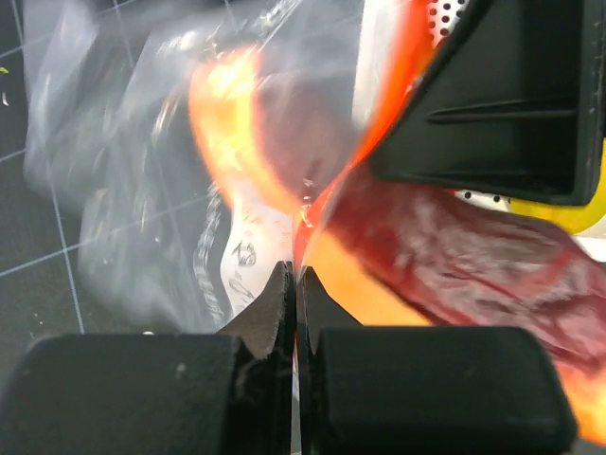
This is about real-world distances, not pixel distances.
Q: Judging from the image, how far is the point at [480, 88] from the point at [129, 178]?
A: I get 0.295 metres.
Q: Between the point at [129, 178] and the point at [480, 88], which is further from where the shot was taken?
A: The point at [129, 178] sits farther back.
Q: Need depth of the point at [53, 212] from the camera.
A: I'd say 0.334 metres.
Q: How far does the point at [530, 151] sit from the point at [53, 212]?
A: 0.371 metres or so.
